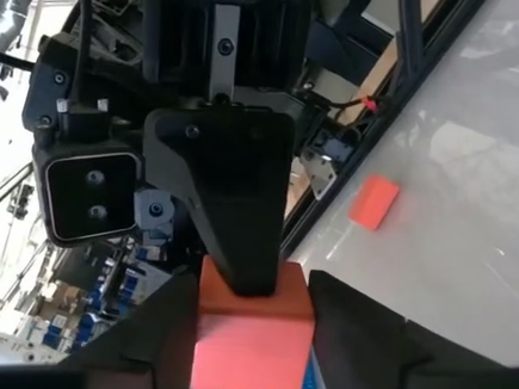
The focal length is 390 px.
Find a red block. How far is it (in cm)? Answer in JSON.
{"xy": [372, 203], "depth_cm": 45.6}
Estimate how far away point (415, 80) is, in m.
0.498
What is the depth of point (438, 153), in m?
0.419
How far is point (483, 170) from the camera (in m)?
0.351
